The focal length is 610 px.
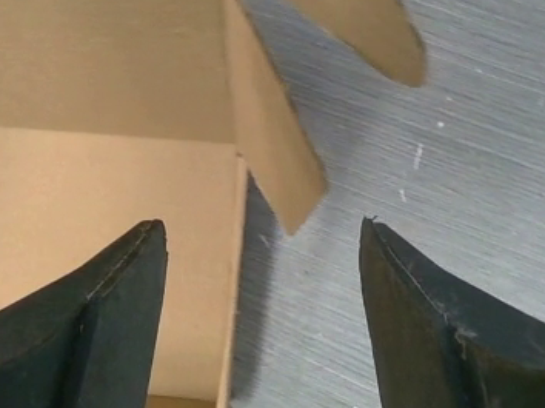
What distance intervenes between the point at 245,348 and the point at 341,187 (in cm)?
12.6

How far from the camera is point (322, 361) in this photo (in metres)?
0.407

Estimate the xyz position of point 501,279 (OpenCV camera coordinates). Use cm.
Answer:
(14.4, 4.7, 38.5)

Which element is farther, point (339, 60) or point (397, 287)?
point (339, 60)

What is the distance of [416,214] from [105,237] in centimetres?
20.1

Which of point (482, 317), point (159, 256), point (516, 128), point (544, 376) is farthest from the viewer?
point (516, 128)

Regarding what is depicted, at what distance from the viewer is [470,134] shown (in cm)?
38.3

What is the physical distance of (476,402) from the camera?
0.068 meters

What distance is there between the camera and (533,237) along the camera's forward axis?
14.96 inches

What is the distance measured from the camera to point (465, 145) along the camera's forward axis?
384 millimetres

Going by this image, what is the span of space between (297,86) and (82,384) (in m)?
0.334

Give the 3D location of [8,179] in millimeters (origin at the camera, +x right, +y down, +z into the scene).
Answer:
(-169, -16, 384)

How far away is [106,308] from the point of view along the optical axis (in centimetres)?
9.6

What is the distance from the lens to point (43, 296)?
9.8 centimetres

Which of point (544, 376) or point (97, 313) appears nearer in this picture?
point (544, 376)

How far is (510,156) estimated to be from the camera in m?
0.379

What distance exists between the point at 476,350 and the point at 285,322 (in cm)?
34.5

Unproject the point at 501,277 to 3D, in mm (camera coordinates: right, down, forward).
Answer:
(143, 46, 385)

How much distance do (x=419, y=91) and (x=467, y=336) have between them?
32.9 centimetres

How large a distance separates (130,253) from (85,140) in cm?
28.3

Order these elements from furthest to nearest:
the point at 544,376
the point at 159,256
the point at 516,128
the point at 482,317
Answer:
the point at 516,128
the point at 159,256
the point at 482,317
the point at 544,376

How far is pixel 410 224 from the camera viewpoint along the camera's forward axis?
392 mm

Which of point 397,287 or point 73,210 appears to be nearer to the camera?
point 397,287
